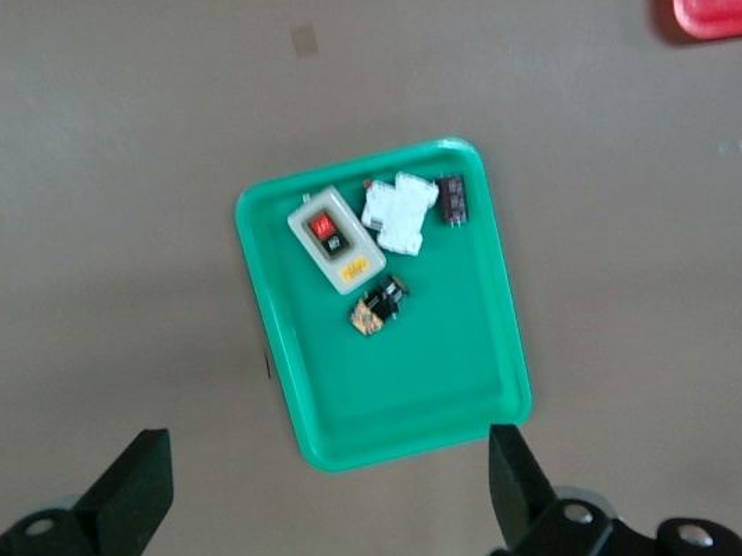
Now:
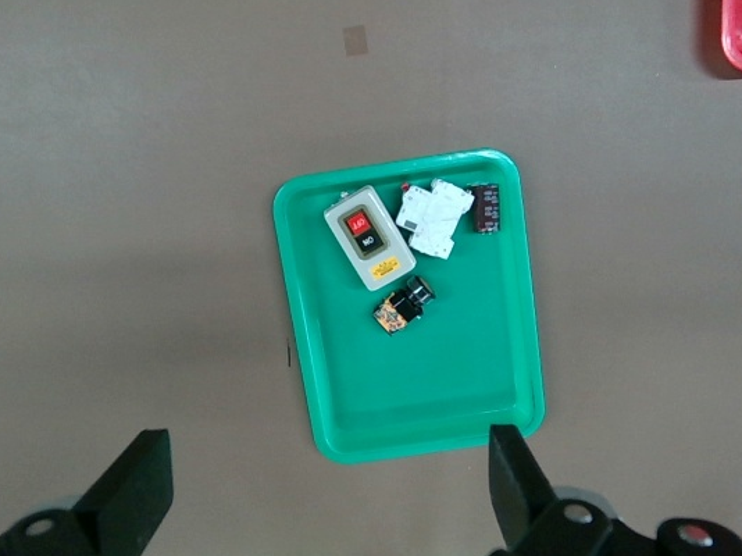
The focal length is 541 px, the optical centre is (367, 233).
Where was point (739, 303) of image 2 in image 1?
[719, 273]
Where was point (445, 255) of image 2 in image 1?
[415, 250]
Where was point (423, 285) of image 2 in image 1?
[396, 284]
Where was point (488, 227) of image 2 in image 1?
[456, 218]
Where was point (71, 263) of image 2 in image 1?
[36, 293]
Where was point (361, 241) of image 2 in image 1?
[328, 244]
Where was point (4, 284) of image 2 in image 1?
out of view
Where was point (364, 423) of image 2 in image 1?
[351, 429]
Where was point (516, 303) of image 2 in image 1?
[493, 293]
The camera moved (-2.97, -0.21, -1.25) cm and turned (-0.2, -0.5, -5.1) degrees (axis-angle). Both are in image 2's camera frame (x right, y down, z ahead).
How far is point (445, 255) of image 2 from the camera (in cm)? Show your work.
In image 1: (415, 250)
Lens distortion: small
Corrected for the turn = (415, 250) rotated by (0.2, 0.5, 5.1) degrees = (418, 253)
Shift in x = 418 − 445 = -27 px
Pixels from centre = 418 − 367 = 51 px
Depth = (focal length × move right − pixels from centre × move ahead) / shift = (541 × (-2.97) − 51 × (-1.25)) / (-27) = (-1606.77 − (-63.75)) / (-27) = -1543.02 / (-27) = 57.1 cm
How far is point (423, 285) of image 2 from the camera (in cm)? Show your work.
In image 1: (396, 284)
Lens distortion: small
Corrected for the turn = (396, 284) rotated by (0.2, 0.5, 5.1) degrees = (396, 285)
Shift in x = 396 − 423 = -27 px
Pixels from centre = 396 − 367 = 29 px
Depth = (focal length × move right − pixels from centre × move ahead) / shift = (541 × (-2.97) − 29 × (-1.25)) / (-27) = (-1606.77 − (-36.25)) / (-27) = -1570.52 / (-27) = 58.2 cm
